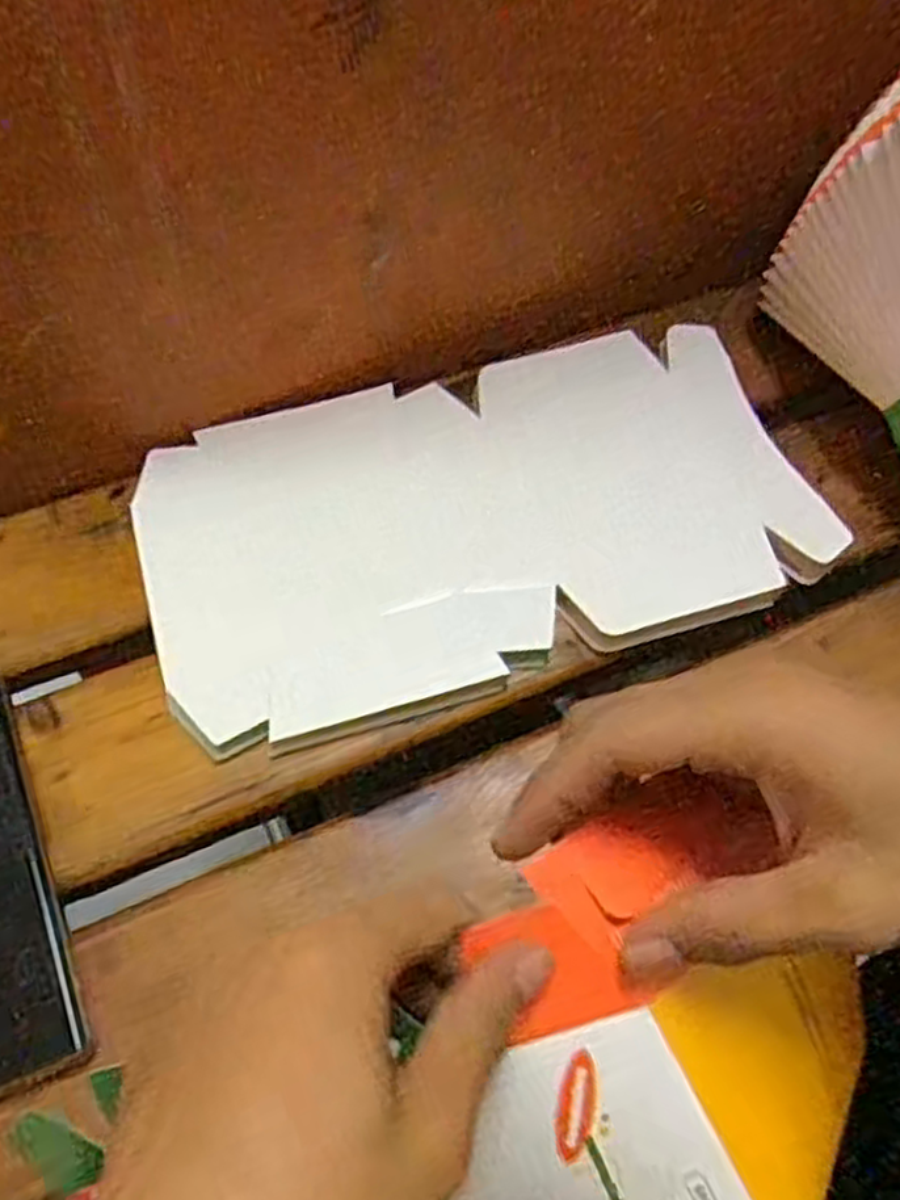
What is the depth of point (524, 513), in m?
0.455
